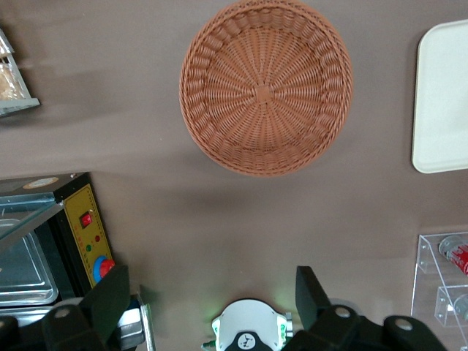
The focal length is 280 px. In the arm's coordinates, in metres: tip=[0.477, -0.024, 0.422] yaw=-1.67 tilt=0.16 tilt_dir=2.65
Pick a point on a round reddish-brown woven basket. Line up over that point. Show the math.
Round reddish-brown woven basket: pixel (267, 76)
Spot straight below the gripper: (241, 140)
Offset right in the image ≈ 0.048 m
Offset up in the image ≈ 0.116 m
Image right, in the arm's axes = (cos(yaw), sin(yaw)) = (cos(-1.67), sin(-1.67)) = (-0.099, -0.995)
Image up, in the arm's axes = (-sin(yaw), cos(yaw)) = (0.995, -0.099)
Move = offset right * image right + offset up * image up = 0.048 * (-0.099, -0.995) + 0.116 * (0.995, -0.099) = (0.111, -0.059) m
New position = tip + move = (0.477, -0.024) + (0.111, -0.059) = (0.588, -0.083) m
Length of the move = sqrt(0.111^2 + (-0.059)^2) = 0.126 m
Already lined up (within 0.02 m)? 0.126 >= 0.02, so no
